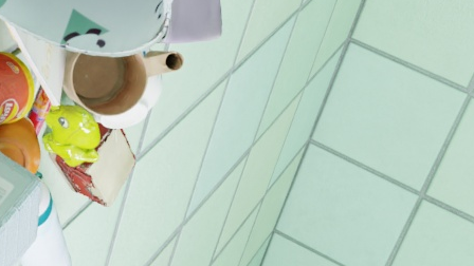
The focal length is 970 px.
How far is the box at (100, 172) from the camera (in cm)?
129.9
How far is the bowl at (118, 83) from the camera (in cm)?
117.0
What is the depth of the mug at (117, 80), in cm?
106.7
